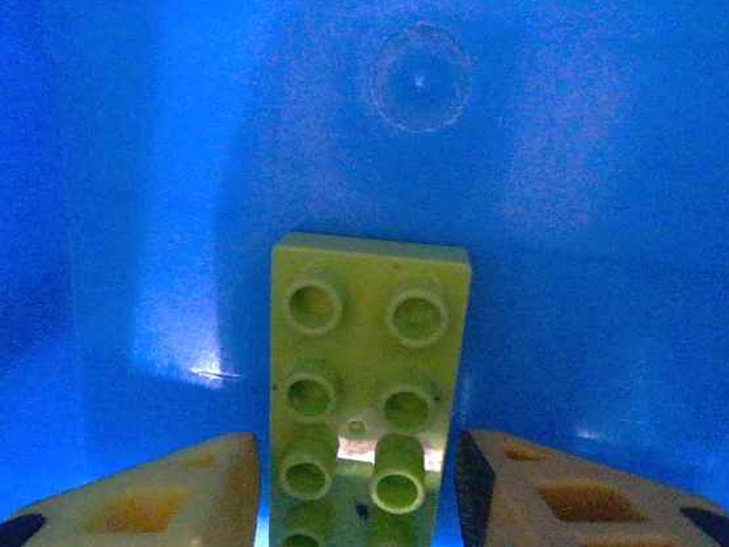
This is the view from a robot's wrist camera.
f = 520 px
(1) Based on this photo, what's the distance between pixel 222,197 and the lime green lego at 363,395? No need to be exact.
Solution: 0.04 m
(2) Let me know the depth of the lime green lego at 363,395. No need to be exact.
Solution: 0.09 m
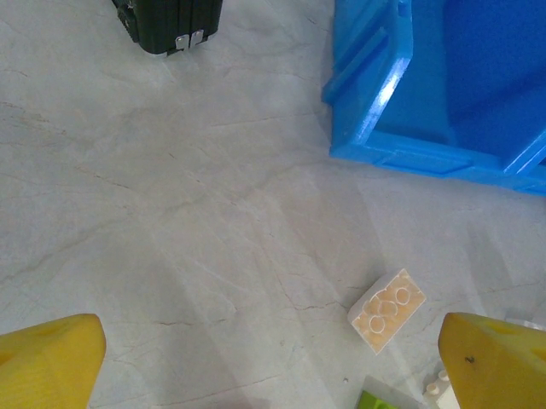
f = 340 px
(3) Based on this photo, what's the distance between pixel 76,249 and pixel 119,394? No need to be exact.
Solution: 0.10 m
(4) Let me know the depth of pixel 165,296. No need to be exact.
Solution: 0.24 m
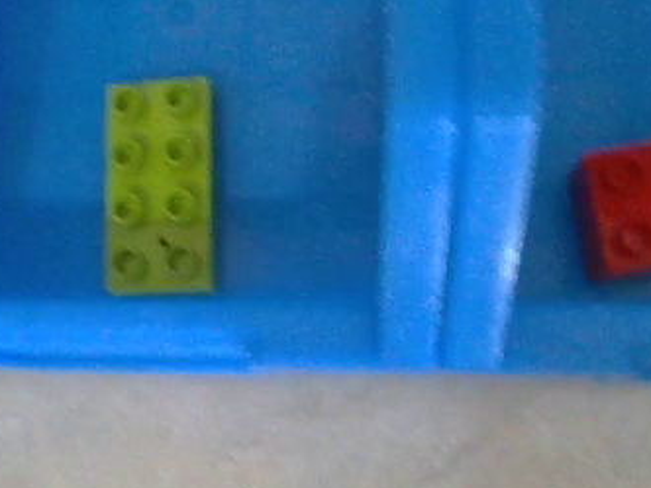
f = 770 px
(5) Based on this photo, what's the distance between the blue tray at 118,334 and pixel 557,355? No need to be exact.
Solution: 0.10 m
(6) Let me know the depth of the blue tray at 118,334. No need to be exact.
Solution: 0.18 m
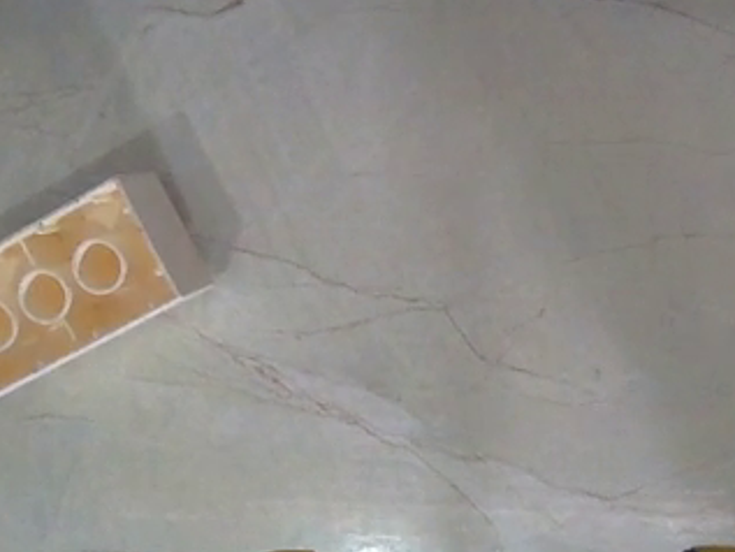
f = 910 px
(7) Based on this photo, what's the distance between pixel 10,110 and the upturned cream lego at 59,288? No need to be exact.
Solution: 0.05 m
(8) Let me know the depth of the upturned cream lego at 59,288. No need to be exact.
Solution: 0.22 m
